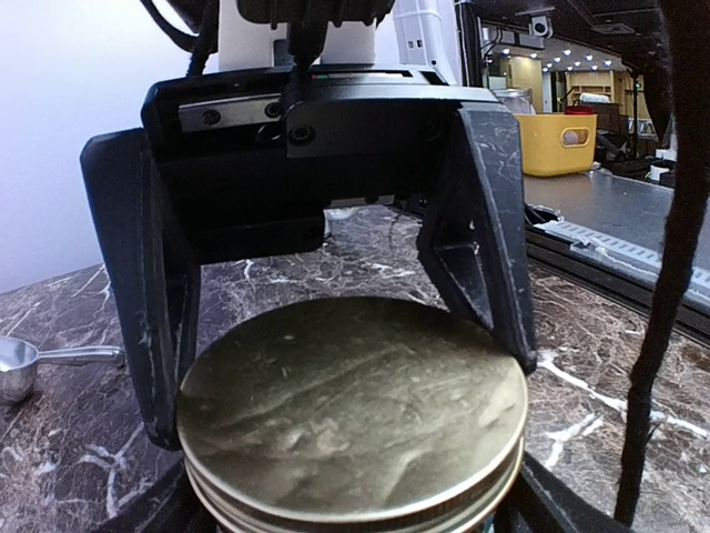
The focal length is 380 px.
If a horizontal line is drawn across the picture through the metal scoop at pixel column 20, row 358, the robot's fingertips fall below it.
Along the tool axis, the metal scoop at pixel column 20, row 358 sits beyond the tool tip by 9.0 cm.
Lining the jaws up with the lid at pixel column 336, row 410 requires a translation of 0.4 cm left and 3.0 cm up.
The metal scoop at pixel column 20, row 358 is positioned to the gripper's left.
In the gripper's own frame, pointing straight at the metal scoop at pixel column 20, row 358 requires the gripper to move down.
